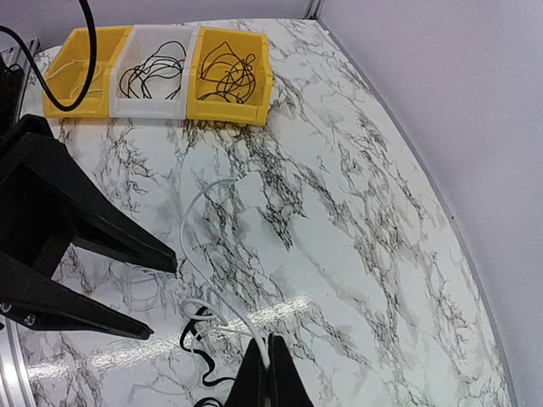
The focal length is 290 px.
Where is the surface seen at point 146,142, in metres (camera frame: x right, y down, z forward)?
(-0.177, -0.089, 0.409)

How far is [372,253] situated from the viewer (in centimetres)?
40.7

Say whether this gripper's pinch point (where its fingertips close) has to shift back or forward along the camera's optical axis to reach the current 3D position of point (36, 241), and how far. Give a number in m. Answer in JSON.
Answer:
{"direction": "forward", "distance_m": 0.027}

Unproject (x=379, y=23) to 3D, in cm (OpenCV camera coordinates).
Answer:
(25.0, -38.6, 52.1)

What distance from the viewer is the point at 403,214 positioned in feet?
1.48

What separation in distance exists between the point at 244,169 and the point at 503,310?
537mm

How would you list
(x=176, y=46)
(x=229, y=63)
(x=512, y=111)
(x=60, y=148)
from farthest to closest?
(x=229, y=63) > (x=176, y=46) > (x=512, y=111) > (x=60, y=148)

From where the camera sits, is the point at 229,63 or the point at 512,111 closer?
the point at 512,111

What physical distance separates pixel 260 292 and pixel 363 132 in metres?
0.35

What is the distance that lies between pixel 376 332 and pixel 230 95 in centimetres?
43.6

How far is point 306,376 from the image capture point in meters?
0.31

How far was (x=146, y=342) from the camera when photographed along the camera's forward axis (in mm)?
294

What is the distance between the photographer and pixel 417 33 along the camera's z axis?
0.44 metres

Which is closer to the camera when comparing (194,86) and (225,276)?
(225,276)

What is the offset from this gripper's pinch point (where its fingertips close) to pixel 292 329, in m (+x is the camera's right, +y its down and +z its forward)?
(0.033, 0.107, 0.244)

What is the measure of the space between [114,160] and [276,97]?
294 mm

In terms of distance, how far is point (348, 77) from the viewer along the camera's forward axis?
581 millimetres

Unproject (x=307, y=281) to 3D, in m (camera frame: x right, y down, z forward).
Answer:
(0.056, 0.105, 0.368)

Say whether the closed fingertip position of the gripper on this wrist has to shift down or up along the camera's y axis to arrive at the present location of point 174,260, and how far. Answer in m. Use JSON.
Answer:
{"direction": "up", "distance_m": 0.026}

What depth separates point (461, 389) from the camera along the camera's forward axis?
13.05 inches

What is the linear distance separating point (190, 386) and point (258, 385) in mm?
287

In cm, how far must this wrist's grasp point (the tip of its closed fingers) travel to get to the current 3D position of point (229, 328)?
25.4

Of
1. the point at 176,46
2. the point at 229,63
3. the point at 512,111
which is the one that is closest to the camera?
the point at 512,111

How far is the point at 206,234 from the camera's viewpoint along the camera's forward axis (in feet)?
1.21

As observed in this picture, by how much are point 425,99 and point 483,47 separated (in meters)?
0.16

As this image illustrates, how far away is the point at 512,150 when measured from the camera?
34.0 centimetres

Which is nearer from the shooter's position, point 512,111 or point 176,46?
point 512,111
